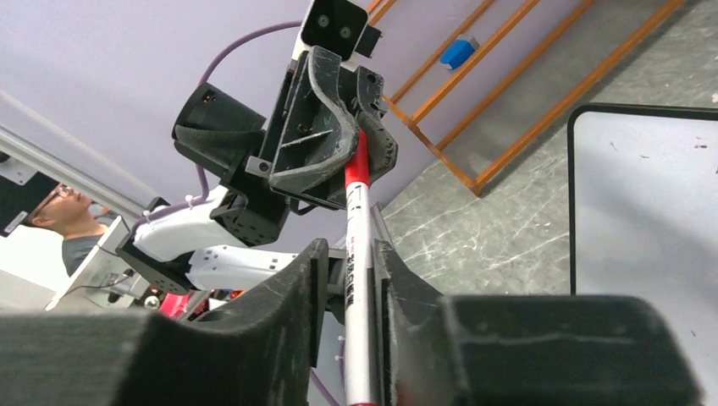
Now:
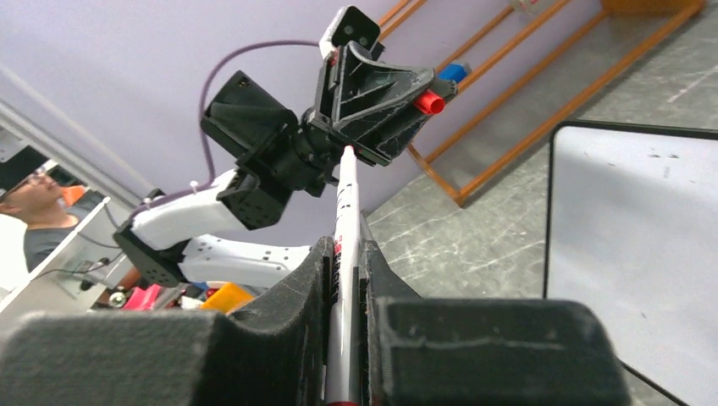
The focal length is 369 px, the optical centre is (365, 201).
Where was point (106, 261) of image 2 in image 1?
[130, 273]
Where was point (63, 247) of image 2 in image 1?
[88, 262]
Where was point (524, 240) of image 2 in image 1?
[549, 232]
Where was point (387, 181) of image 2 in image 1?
[401, 170]
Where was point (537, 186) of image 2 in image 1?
[561, 169]
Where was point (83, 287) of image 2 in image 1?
[111, 299]
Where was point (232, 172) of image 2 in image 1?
[224, 188]
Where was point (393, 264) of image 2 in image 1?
[410, 261]
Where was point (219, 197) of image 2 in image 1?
[213, 216]
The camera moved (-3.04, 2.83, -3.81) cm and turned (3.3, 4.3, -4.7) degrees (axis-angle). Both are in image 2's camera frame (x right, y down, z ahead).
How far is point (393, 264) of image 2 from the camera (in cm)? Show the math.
In image 1: (410, 261)
Lens distortion: small
Corrected for the turn = (410, 261) rotated by (-3.3, -4.3, 4.7) degrees = (377, 285)
Parallax in y = 285 - 264 = 21 px
Pixels from centre = 285 - 201 = 84 px
Depth = (focal length × move down - pixels from centre × move ahead) / parallax = (369 × 2.83 - 84 × (-3.81)) / 21 = (1044.27 - (-320.04)) / 21 = 1364.31 / 21 = 65.0 cm
